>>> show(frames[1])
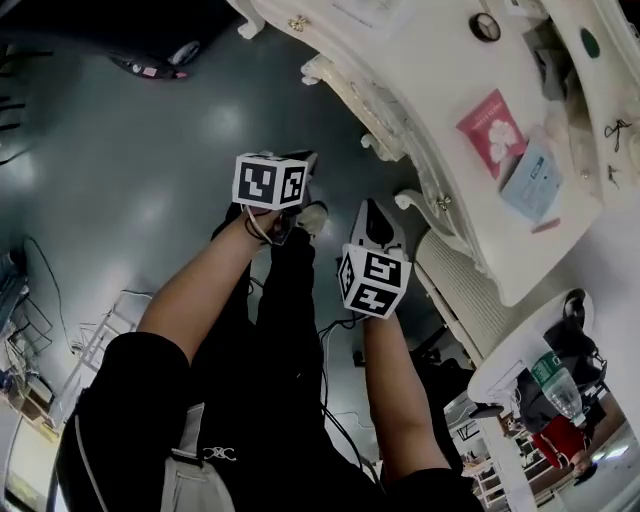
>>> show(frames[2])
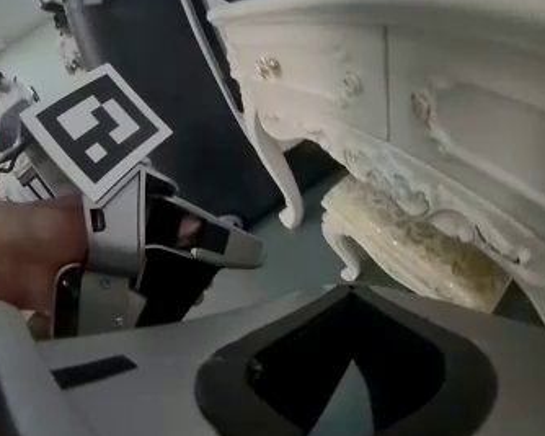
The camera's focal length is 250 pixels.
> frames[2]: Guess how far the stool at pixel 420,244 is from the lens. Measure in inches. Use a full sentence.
The stool at pixel 420,244 appears at a camera distance of 13.4 in.
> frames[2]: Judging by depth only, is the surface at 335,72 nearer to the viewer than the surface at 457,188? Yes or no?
no
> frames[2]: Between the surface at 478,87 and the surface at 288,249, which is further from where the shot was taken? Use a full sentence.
Of the surface at 288,249 and the surface at 478,87, the more remote from the camera is the surface at 288,249.
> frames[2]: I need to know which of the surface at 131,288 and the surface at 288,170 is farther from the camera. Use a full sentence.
Of the surface at 131,288 and the surface at 288,170, the more remote from the camera is the surface at 288,170.
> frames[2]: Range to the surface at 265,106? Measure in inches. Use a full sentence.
The range from the camera to the surface at 265,106 is 16.8 in.
